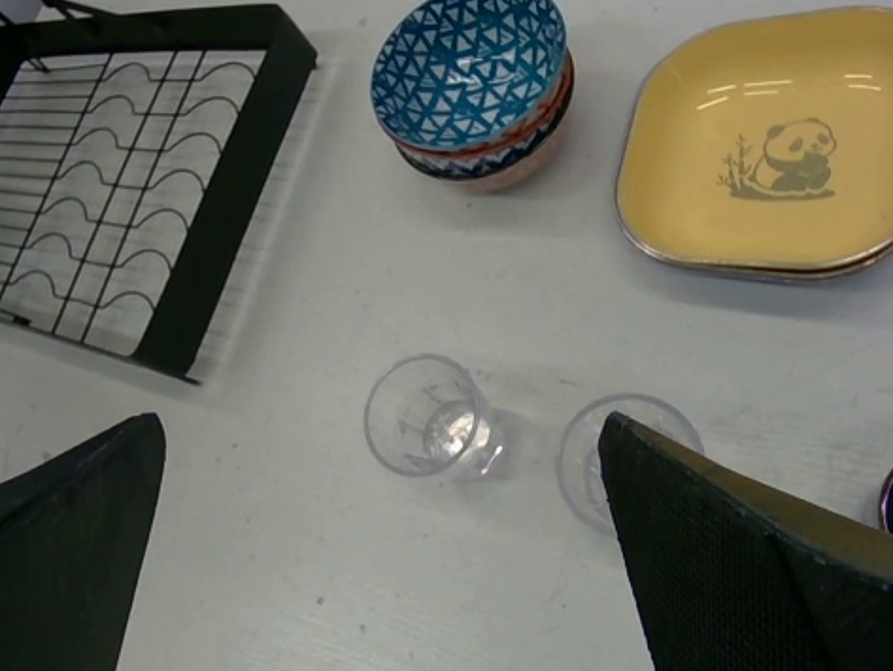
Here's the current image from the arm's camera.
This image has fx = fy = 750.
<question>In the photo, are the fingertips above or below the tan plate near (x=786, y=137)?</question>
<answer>In the photo, the fingertips are below the tan plate near (x=786, y=137).</answer>
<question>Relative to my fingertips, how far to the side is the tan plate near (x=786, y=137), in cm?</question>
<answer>21.7 cm to the right, approximately.</answer>
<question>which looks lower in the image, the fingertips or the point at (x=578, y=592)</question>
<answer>The point at (x=578, y=592) is lower in the image.</answer>
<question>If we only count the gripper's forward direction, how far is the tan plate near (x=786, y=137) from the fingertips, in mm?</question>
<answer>244 mm.</answer>
